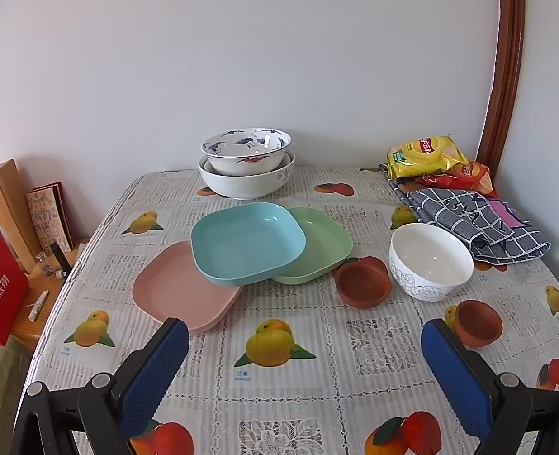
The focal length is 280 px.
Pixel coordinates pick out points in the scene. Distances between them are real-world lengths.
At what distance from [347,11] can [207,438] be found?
2.547 feet

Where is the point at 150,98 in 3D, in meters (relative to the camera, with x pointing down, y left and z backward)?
(-0.313, 0.320, -0.576)

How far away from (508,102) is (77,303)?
3.511ft

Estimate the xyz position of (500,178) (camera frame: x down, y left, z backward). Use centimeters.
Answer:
(-15.8, -65.0, -62.8)

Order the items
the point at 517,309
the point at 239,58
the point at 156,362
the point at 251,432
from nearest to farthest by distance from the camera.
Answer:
1. the point at 156,362
2. the point at 251,432
3. the point at 517,309
4. the point at 239,58

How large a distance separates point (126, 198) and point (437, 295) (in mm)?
630

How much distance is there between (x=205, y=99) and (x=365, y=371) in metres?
0.622

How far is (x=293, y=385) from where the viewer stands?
0.255 meters

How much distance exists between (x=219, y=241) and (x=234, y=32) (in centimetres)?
46.7

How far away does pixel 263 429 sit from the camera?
215 mm

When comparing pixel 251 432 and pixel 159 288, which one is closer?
pixel 251 432

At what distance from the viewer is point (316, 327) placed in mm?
315

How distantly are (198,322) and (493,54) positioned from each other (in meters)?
0.937

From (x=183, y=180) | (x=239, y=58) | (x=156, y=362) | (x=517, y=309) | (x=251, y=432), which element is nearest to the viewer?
(x=156, y=362)

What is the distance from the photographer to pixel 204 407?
232 mm

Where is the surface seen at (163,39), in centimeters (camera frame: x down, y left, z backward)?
(-43.6, 27.8, -49.8)

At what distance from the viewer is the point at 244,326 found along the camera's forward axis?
0.318 m

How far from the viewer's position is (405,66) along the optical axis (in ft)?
1.809

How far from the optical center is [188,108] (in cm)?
59.9

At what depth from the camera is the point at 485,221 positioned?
1.431 ft

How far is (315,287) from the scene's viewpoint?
0.365 metres

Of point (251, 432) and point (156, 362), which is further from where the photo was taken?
point (251, 432)

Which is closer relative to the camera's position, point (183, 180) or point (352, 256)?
point (352, 256)
